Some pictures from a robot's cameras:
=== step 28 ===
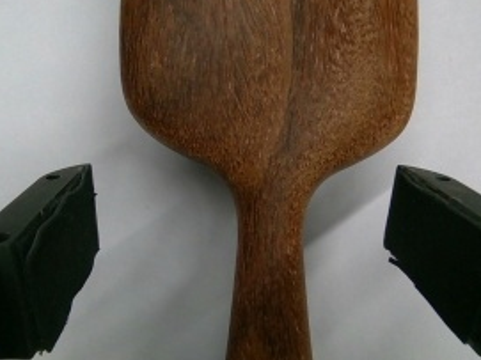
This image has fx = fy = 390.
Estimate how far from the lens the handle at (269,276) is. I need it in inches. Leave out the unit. 3.7
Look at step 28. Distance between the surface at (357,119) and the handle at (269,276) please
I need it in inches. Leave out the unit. 1.8
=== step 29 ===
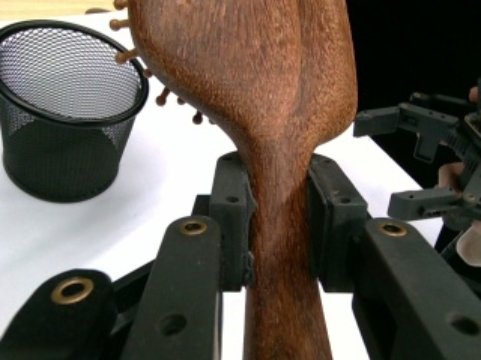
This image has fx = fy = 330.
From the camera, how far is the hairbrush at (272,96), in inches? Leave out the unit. 3.3
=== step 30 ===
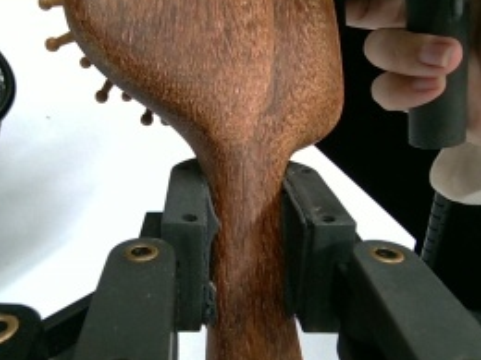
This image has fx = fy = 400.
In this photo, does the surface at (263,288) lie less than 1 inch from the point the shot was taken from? no
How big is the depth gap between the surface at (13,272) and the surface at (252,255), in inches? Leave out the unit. 5.8
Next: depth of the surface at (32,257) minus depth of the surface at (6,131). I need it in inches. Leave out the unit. -1.8
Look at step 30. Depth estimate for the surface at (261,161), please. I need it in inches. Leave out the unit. 3.3
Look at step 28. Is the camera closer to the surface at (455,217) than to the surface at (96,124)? yes
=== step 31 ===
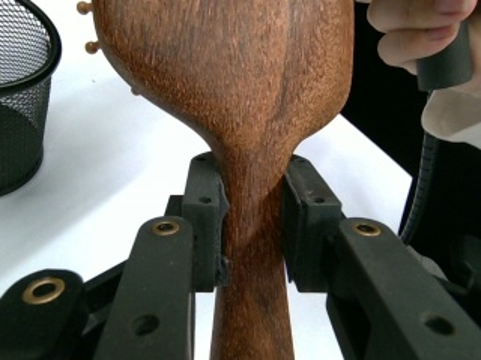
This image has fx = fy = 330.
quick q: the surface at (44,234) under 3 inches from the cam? no
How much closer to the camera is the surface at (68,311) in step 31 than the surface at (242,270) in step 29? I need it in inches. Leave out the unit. 1.1
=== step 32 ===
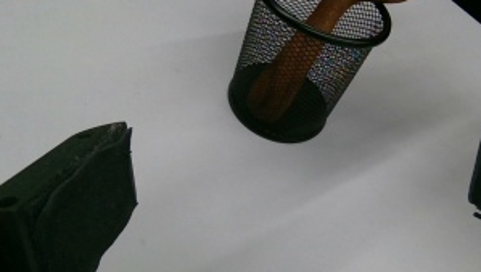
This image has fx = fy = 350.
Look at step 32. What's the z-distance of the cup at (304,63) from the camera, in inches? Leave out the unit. 8.0
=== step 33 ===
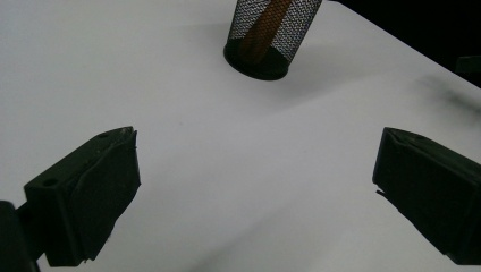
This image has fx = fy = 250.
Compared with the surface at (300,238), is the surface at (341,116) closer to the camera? no
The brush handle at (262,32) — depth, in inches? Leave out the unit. 9.6
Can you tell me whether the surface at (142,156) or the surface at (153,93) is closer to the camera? surface at (142,156)
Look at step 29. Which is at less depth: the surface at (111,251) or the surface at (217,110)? surface at (217,110)
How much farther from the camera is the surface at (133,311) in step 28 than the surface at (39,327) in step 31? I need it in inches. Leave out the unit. 2.6
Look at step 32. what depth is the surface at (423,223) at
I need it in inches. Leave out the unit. 9.6
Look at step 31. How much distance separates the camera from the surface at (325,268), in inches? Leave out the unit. 3.3
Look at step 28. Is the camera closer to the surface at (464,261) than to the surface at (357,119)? yes
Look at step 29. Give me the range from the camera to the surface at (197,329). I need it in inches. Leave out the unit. 1.8
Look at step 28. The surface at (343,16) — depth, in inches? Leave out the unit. 3.9
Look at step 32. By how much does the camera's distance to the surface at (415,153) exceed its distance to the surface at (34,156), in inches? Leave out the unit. 3.0
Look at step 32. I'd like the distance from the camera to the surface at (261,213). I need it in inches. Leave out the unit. 8.7
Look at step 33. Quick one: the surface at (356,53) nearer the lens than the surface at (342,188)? no
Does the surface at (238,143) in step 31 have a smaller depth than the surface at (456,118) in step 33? yes
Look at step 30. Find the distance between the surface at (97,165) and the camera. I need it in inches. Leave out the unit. 12.6
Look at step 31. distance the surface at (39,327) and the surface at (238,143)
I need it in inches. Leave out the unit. 2.5
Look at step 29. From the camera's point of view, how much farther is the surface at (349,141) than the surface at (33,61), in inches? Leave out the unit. 10.4
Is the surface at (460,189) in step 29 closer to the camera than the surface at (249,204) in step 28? no
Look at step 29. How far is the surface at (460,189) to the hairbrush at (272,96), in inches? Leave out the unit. 8.7
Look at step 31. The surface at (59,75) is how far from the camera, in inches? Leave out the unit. 11.0
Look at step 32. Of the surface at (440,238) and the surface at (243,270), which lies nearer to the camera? surface at (243,270)
